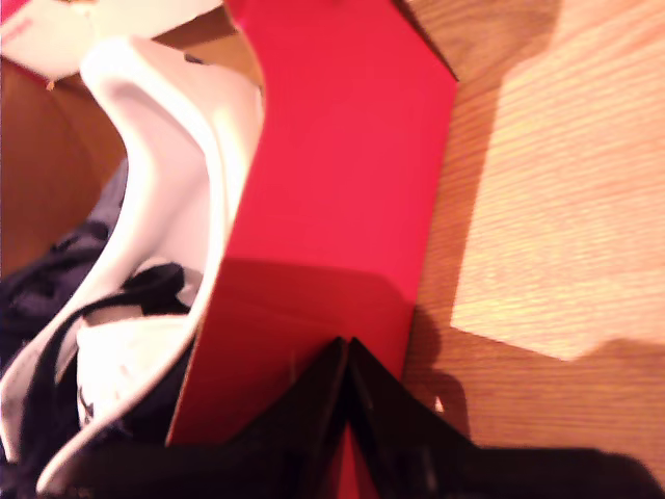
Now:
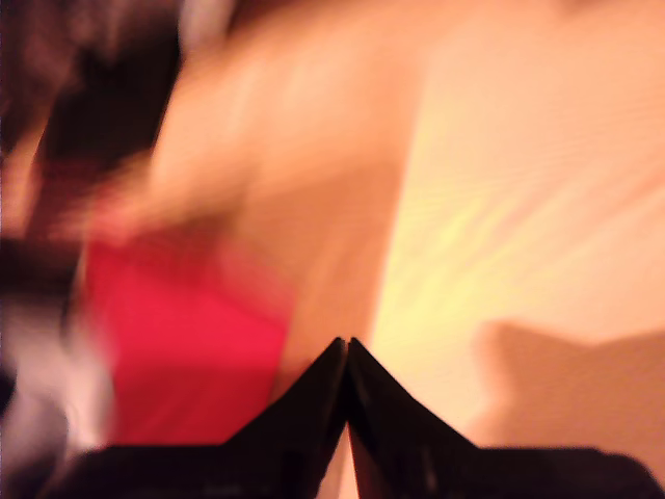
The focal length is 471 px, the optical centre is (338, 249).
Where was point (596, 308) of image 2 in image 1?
out of view
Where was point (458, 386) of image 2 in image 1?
out of view
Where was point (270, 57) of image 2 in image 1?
out of view
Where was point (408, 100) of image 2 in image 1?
out of view
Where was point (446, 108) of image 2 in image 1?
out of view
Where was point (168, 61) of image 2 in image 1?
out of view
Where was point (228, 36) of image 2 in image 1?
out of view
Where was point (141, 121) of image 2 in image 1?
out of view
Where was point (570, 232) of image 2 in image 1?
out of view
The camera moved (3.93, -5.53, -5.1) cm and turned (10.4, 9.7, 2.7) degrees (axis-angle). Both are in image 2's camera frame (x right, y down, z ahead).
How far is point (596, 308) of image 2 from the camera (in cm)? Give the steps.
Match in image 1: out of view, so can't triangulate
Depth by eye ≈ 17.4 cm
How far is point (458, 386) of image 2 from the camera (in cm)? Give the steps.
Match in image 1: out of view, so can't triangulate
Depth by eye ≈ 19.0 cm
